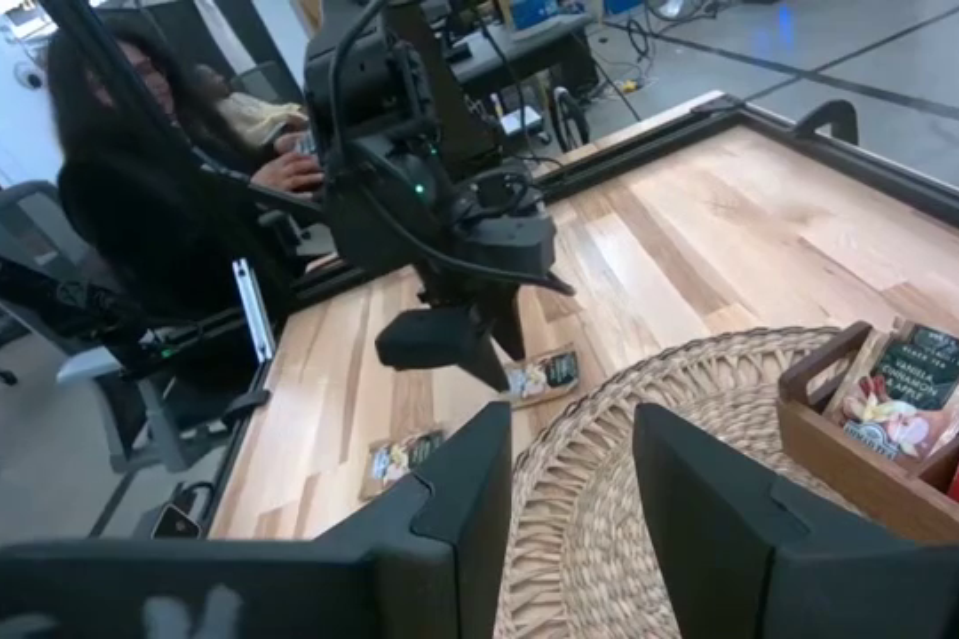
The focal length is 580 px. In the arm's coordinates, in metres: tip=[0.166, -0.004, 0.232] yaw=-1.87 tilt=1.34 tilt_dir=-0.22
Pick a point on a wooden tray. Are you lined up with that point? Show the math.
Wooden tray: pixel (901, 497)
Going straight down, the gripper lands: below the image
Gap right in the image: about 0.121 m
Gap up in the image: about 0.106 m
Image right, in the arm's axes = (cos(yaw), sin(yaw)) = (cos(-1.87), sin(-1.87)) = (-0.295, -0.956)
Image up, in the arm's axes = (-sin(yaw), cos(yaw)) = (0.956, -0.295)
Move = gap right * image right + gap up * image up = 0.121 * (-0.295, -0.956) + 0.106 * (0.956, -0.295) = (0.066, -0.147) m
New position = tip + move = (0.166, -0.004) + (0.066, -0.147) = (0.232, -0.151) m
Distance to move = sqrt(0.066^2 + (-0.147)^2) = 0.161 m
Lined up (within 0.02 m)? 0.161 >= 0.02, so no
